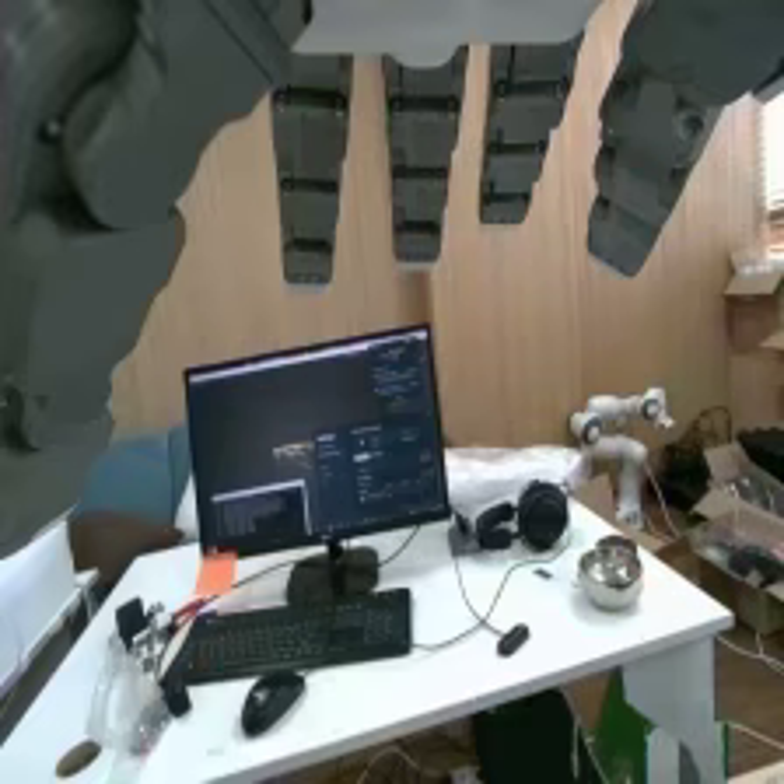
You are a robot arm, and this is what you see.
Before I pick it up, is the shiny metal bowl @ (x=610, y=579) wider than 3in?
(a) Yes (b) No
a
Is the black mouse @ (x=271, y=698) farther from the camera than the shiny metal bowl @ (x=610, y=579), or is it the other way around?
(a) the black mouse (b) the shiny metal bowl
b
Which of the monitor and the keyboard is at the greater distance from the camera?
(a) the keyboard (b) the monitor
b
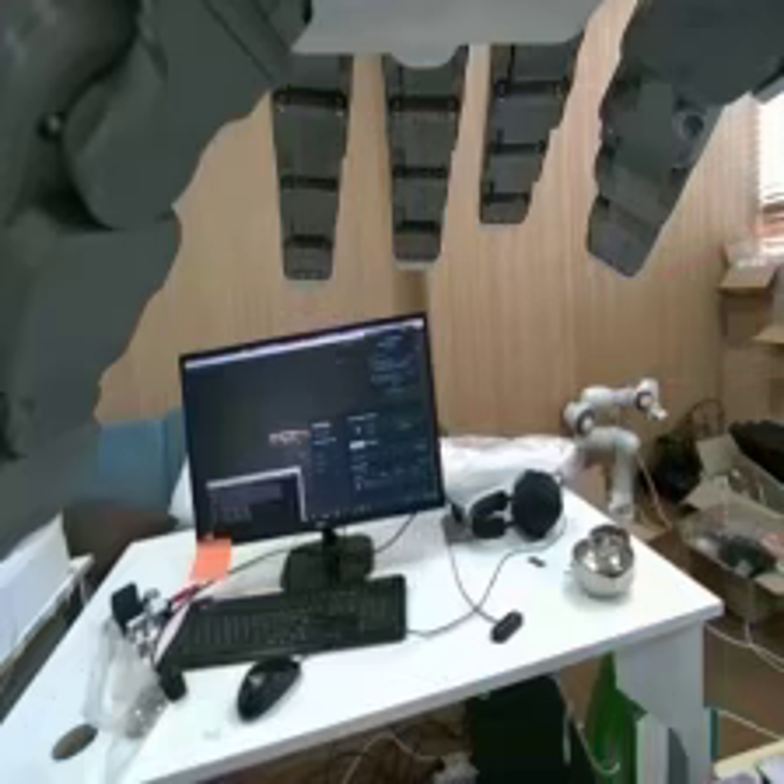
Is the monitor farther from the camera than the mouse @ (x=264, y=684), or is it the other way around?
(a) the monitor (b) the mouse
a
